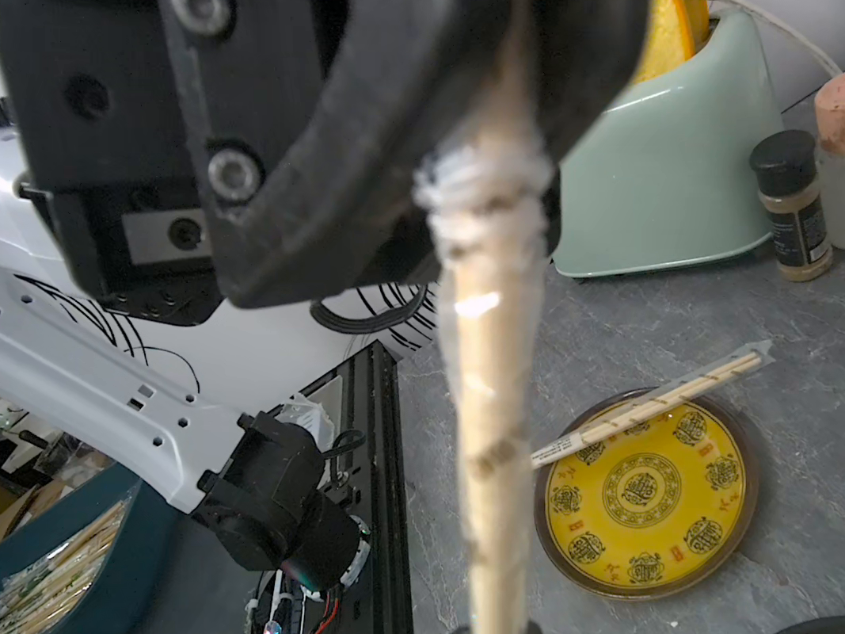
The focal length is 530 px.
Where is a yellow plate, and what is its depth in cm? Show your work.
Pixel: (647, 502)
Opposite edges: (549, 555), (754, 465)
Apparent size = sqrt((754 - 549)**2 + (555 - 465)**2) = 224 px
Real size ~ 14.2 cm
Depth = focal length * real size / apparent size = 530 * 14.2 / 224 = 33.6 cm
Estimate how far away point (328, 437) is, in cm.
61.6
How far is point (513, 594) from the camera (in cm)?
6.2
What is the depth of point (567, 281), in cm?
58.7
